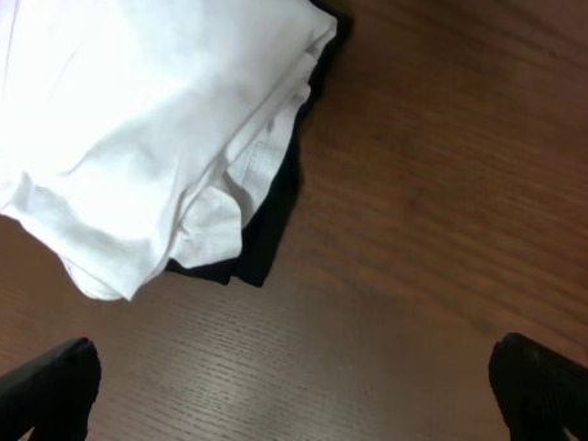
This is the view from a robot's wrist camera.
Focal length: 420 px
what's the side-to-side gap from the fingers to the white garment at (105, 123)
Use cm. Left: 10 centimetres.
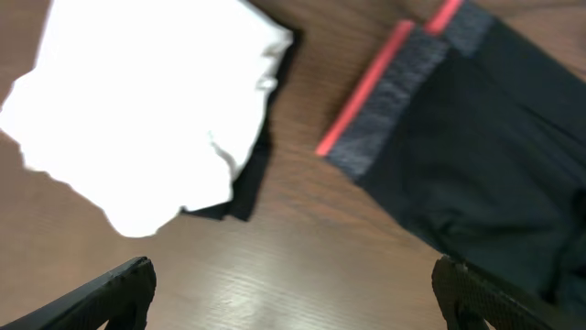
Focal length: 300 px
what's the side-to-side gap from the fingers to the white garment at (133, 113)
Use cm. Left: 12 centimetres.
